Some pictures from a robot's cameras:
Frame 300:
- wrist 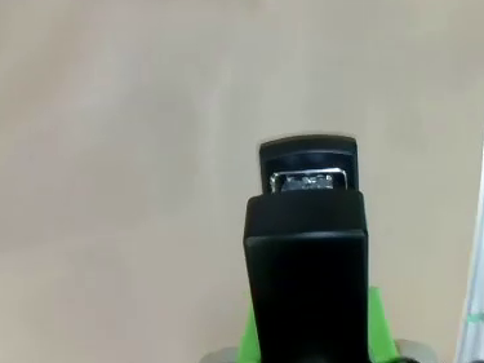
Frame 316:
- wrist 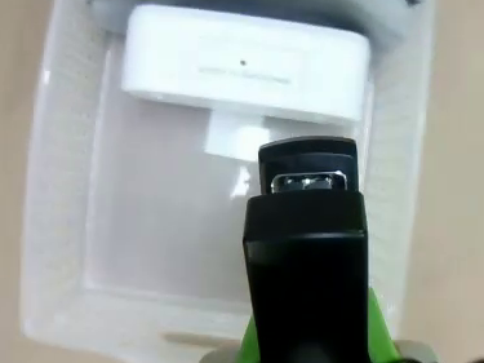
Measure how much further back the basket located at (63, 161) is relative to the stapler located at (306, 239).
Approx. 17.1 cm
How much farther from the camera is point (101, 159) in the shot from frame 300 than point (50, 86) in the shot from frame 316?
8.4 cm
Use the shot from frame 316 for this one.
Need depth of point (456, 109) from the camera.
Approx. 31.0 cm
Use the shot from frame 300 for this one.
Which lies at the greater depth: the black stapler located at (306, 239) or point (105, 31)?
Point (105, 31)
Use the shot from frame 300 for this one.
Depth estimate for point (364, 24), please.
Approx. 33.2 cm
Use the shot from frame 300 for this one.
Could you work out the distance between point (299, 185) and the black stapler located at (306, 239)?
Approx. 2.8 cm
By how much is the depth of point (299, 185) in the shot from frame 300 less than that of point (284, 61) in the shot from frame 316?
11.2 cm
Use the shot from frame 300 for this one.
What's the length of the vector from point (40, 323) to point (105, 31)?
Approx. 22.5 cm
